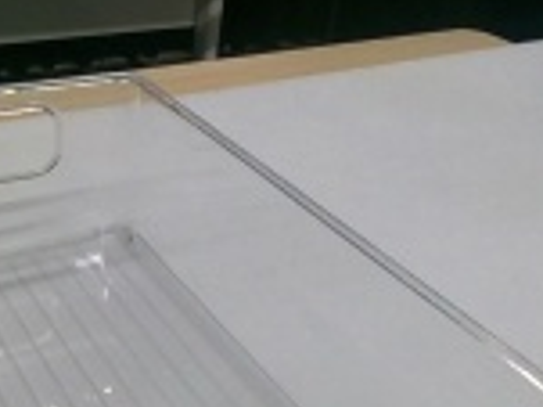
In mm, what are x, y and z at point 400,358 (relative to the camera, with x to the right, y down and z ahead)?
(41, 50, 258)

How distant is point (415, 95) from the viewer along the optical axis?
0.587 meters

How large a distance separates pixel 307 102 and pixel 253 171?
27.4 cm

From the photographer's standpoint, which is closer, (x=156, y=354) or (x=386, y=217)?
(x=156, y=354)

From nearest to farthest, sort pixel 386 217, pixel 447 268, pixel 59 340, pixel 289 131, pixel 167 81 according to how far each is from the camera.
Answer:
pixel 59 340
pixel 447 268
pixel 386 217
pixel 289 131
pixel 167 81

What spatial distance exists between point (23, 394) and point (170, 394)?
0.053 m

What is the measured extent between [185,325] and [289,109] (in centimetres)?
24.7

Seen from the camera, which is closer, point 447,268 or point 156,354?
point 156,354

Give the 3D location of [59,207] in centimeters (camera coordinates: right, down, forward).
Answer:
(-10.5, 0.2, 37.6)

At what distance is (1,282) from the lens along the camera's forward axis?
32.4cm

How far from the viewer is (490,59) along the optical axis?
68.1cm

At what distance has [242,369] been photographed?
0.989ft

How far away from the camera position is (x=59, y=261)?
34.3 centimetres

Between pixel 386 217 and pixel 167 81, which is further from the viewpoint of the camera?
pixel 167 81

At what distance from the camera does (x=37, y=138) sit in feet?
1.374

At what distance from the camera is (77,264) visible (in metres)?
0.342

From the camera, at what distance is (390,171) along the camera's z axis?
1.564ft

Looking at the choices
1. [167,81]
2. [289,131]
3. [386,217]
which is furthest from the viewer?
[167,81]

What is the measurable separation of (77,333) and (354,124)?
0.280 metres

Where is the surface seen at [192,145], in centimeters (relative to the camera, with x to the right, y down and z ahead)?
(-3.6, -2.6, 35.0)

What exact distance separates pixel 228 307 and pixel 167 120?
8.3 centimetres

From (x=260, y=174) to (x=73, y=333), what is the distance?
0.100m

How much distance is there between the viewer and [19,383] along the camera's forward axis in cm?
27.6
